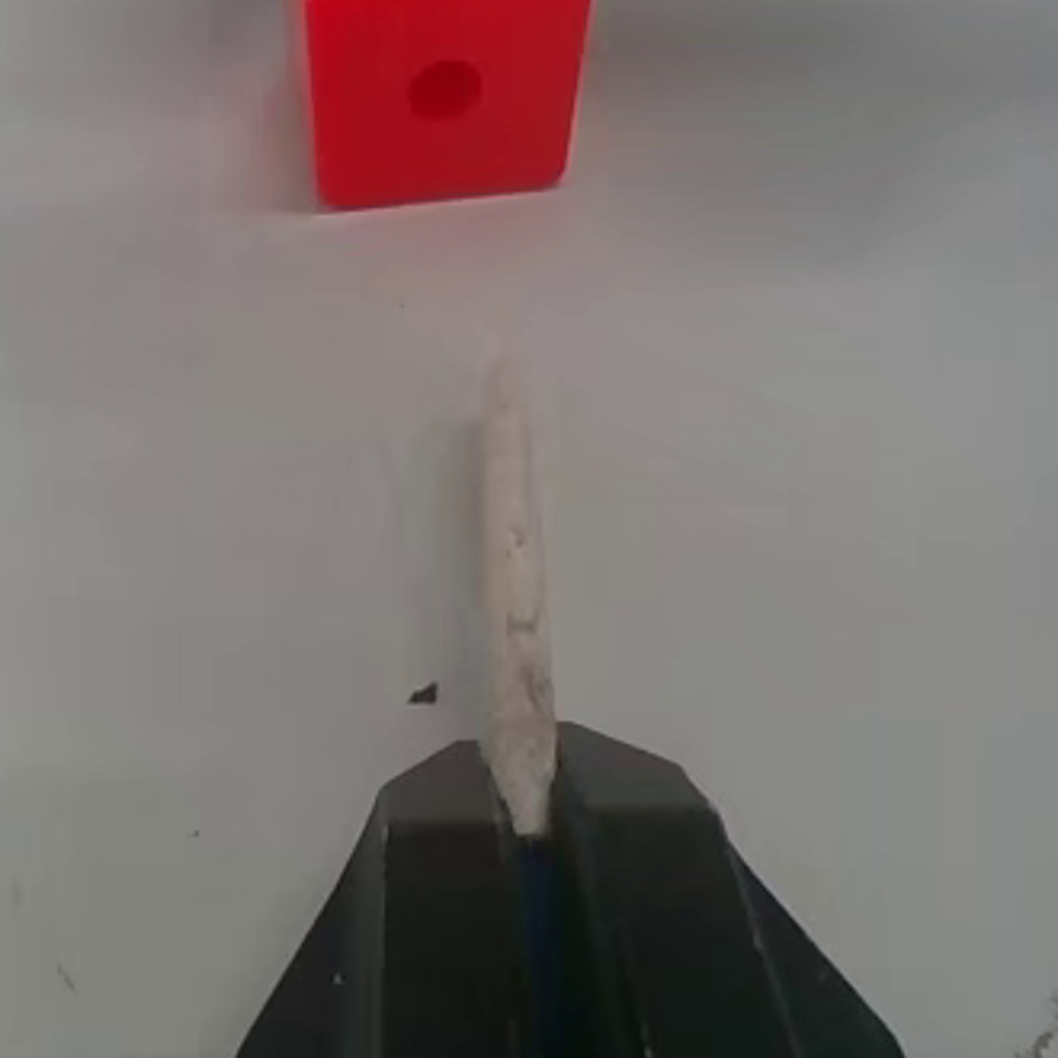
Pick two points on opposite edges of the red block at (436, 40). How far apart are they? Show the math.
Actual size ≈ 3.0 cm
Edge pixels: (302, 52), (586, 28)
Size in the image = √((586 - 302)² + (52 - 28)²) = 285 px
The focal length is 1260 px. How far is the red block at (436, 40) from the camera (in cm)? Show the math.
Depth = focal length × actual size / size in the image = 1260 × 3.0 / 285 = 13.3 cm
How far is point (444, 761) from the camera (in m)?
0.088
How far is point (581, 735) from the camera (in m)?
0.093
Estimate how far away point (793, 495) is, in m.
0.133
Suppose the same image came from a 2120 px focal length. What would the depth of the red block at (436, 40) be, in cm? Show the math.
Depth = focal length × actual size / size in the image = 2120 × 3.0 / 285 = 22.3 cm
